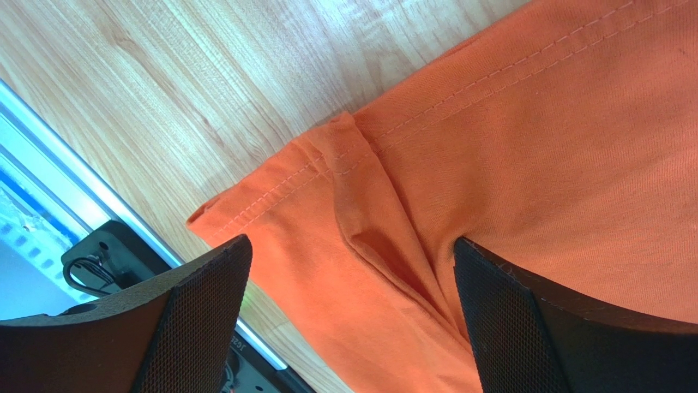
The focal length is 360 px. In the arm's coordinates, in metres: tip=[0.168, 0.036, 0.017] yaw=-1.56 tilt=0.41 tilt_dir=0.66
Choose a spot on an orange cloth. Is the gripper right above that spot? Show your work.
Orange cloth: at (524, 150)
Where the gripper would land: (352, 245)
Offset right in the picture ≈ 0.058 m
Offset up in the picture ≈ 0.045 m
Picture right, in the arm's axes = (cos(yaw), sin(yaw)) = (cos(-1.56), sin(-1.56)) = (0.011, -1.000)
Picture up, in the arm's axes = (-sin(yaw), cos(yaw)) = (1.000, 0.011)
Move = offset right × picture right + offset up × picture up = 0.058 × (0.011, -1.000) + 0.045 × (1.000, 0.011) = (0.046, -0.058) m
Target = tip + move = (0.168, 0.036) + (0.046, -0.058) = (0.214, -0.022) m
Length of the move = √(0.046² + (-0.058)²) = 0.074 m
Lined up (within 0.02 m)? 0.074 ≥ 0.02, so no
